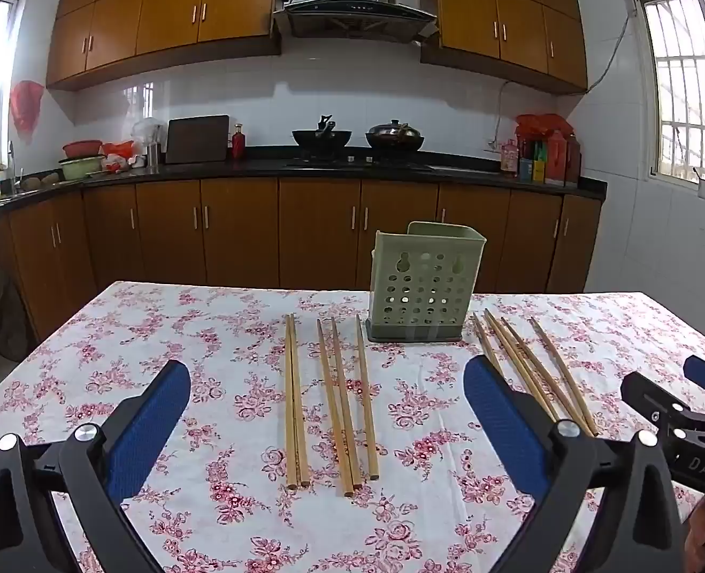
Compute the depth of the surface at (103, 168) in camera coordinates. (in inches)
Roughly 61.2 in from the viewpoint.

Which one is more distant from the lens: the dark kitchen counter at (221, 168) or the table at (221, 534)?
That's the dark kitchen counter.

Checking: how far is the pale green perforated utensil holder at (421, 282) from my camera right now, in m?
Close to 0.383 m.

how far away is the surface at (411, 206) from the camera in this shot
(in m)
Its depth is about 1.501 m.

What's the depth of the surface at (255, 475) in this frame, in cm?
It's 21.9 cm away.

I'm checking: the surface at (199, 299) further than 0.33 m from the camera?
Yep.

